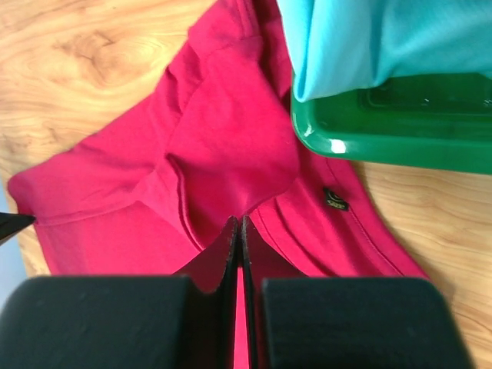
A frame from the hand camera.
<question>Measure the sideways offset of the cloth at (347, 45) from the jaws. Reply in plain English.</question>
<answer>That's 4.0 centimetres to the right.</answer>
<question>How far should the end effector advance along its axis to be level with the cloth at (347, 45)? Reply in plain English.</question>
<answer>Approximately 2.8 centimetres.</answer>
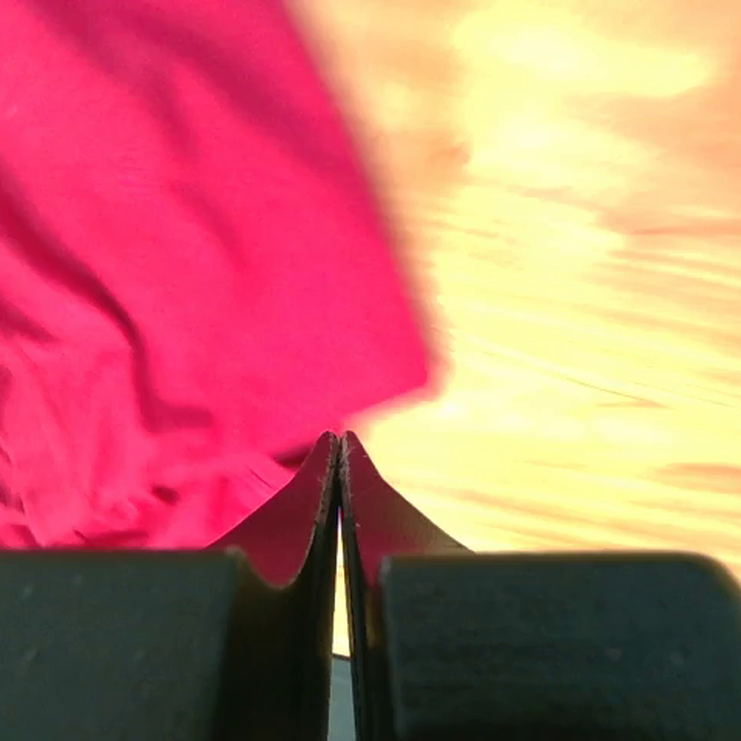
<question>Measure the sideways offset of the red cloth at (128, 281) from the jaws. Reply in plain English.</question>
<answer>That's 8.3 centimetres to the left.</answer>
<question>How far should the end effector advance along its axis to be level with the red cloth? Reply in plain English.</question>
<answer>Approximately 9.7 centimetres.</answer>
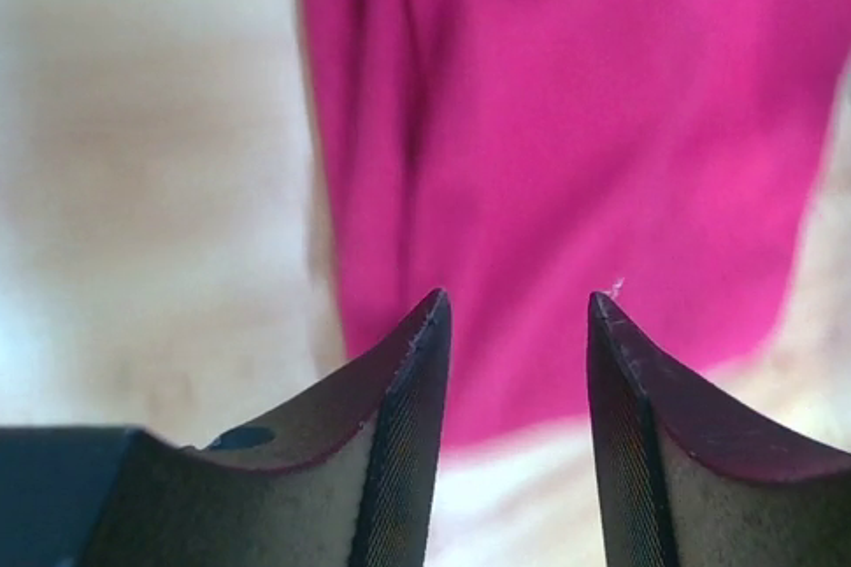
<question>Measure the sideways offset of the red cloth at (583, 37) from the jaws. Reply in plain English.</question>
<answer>That's 2.0 centimetres to the right.</answer>
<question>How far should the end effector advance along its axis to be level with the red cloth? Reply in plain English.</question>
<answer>Approximately 10.3 centimetres.</answer>
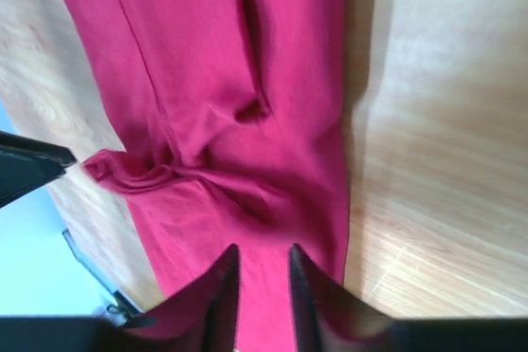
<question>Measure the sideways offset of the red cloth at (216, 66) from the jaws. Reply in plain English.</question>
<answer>That's 2.1 centimetres to the left.</answer>
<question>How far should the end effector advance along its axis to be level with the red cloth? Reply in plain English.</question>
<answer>Approximately 6.3 centimetres.</answer>
